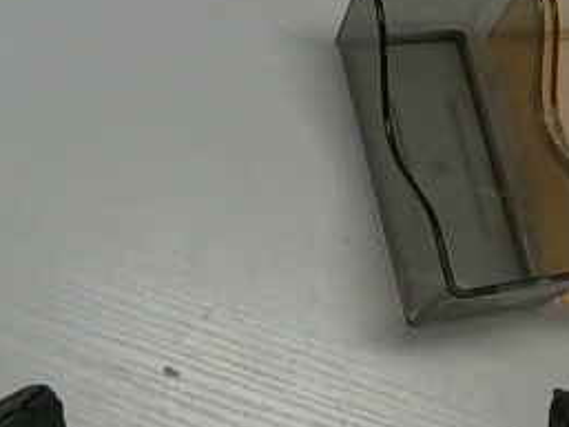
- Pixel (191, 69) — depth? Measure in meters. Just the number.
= 0.421
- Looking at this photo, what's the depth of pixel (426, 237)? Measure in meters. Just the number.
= 0.367
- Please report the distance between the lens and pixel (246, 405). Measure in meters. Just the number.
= 0.366
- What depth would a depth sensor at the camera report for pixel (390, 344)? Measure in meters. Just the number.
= 0.389
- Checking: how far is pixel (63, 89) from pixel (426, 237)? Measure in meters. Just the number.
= 0.176
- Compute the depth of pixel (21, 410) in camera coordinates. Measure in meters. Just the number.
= 0.131
